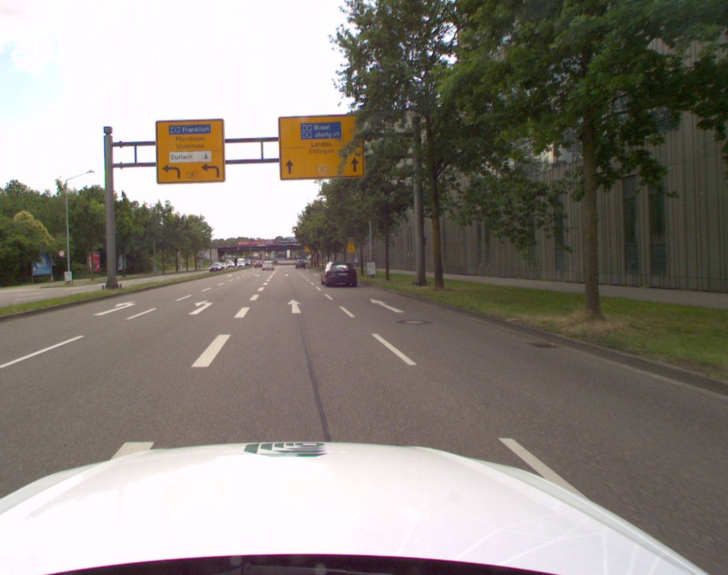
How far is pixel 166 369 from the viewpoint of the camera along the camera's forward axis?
6525 millimetres

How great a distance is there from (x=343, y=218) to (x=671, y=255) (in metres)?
26.3

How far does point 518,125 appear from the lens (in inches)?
432

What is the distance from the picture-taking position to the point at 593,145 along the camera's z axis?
40.5 ft

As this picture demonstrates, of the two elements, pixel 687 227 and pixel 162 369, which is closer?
pixel 162 369

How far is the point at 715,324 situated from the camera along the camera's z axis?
1046cm

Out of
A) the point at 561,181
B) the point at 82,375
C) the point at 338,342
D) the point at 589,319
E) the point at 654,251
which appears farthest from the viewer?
the point at 654,251

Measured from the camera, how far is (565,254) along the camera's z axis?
80.8 ft

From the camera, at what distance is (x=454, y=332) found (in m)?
10.5

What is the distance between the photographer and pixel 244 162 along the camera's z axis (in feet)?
72.7

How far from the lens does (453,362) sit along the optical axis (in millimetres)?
7550

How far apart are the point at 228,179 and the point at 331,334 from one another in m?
14.3

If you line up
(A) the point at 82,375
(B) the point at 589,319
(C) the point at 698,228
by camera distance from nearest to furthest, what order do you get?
(A) the point at 82,375 < (B) the point at 589,319 < (C) the point at 698,228

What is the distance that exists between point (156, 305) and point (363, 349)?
10.3m

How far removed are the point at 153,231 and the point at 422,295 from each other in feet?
186

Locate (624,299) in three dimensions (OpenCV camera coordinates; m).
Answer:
(6.98, 0.28, 15.13)

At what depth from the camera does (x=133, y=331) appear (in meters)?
9.94

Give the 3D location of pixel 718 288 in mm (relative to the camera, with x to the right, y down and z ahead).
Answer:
(10420, -59, 17053)

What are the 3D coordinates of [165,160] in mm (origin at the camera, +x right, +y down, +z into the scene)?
(-9380, -5848, 21421)

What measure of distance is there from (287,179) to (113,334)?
47.1ft

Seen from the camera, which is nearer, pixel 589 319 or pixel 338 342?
pixel 338 342

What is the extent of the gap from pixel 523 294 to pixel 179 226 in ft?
220
